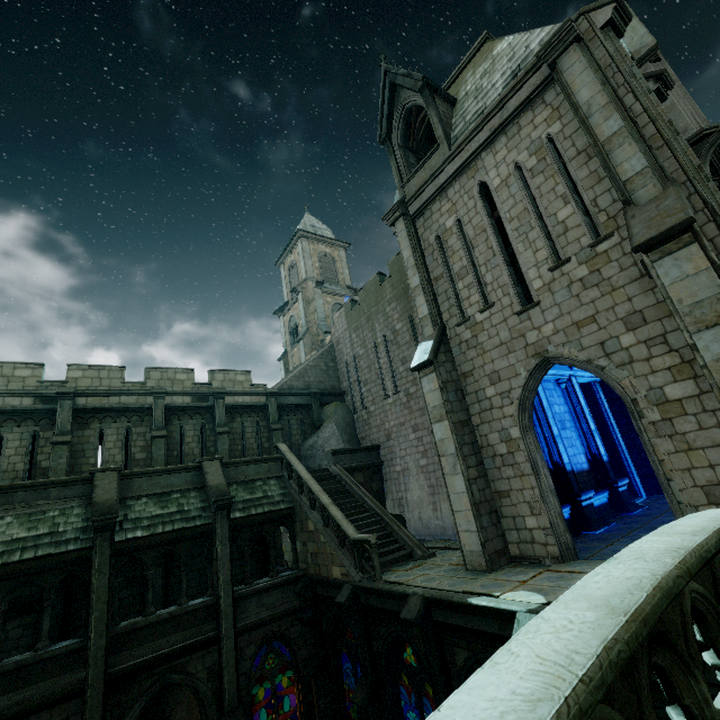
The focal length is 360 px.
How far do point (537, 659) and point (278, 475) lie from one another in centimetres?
1591

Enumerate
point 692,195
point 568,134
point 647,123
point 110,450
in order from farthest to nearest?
point 110,450, point 568,134, point 647,123, point 692,195

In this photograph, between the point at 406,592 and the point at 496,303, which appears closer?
the point at 406,592

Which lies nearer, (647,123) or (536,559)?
(647,123)

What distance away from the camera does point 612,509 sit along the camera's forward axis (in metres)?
13.7

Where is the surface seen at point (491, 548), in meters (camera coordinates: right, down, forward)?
(3.57, 5.14, 9.81)

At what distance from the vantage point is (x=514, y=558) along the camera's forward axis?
9992mm

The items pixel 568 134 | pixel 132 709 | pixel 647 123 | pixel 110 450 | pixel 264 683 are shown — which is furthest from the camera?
pixel 264 683

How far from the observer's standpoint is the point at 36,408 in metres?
14.8

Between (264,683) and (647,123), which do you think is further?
(264,683)

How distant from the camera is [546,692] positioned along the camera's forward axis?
1.17 m

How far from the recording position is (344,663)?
513 inches

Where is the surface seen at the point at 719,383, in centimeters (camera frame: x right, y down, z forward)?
(612, 39, 613)

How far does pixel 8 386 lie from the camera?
14586 millimetres

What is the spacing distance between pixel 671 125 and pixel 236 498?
1693 cm

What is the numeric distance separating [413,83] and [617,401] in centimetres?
1699

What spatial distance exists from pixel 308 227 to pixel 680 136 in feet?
104

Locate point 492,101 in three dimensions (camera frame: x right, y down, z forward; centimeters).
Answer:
(419, -818, 1141)

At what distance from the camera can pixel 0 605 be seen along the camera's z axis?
9.65 m

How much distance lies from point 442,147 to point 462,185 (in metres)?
1.74

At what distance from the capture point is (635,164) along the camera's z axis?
25.4 ft

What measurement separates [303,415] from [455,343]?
40.4 ft

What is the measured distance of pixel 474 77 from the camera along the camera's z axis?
14.0 metres
